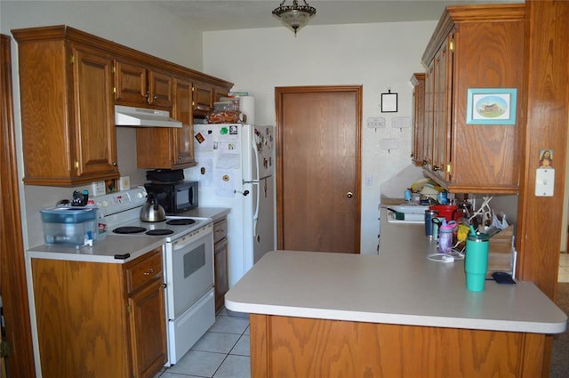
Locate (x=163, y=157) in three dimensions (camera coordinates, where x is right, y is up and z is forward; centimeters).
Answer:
(-96, 25, 357)

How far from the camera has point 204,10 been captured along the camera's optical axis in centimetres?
404

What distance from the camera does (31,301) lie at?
261 cm

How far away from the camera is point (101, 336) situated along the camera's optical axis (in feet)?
8.30

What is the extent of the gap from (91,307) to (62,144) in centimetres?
92

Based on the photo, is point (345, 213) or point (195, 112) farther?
point (345, 213)

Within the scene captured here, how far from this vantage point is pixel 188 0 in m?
3.75

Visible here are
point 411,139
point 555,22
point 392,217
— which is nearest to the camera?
point 555,22

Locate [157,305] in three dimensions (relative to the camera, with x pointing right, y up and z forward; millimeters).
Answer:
(-797, -733, 2828)

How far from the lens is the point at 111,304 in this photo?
2482 millimetres

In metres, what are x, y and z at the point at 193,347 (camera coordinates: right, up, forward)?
(-0.66, -1.15, 3.27)

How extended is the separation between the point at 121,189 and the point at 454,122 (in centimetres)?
245

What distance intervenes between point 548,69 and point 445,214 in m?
1.35

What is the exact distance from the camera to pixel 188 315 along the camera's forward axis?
124 inches

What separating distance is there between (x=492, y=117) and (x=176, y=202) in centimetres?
251

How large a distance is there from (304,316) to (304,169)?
325 cm

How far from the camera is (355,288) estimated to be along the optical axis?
189 centimetres

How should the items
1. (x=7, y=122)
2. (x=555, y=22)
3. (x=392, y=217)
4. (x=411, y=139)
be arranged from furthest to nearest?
1. (x=411, y=139)
2. (x=392, y=217)
3. (x=7, y=122)
4. (x=555, y=22)

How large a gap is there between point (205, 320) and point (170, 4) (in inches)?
104

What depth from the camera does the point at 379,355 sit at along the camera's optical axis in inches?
70.4

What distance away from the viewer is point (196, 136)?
3988mm

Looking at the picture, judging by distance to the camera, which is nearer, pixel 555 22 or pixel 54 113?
pixel 555 22
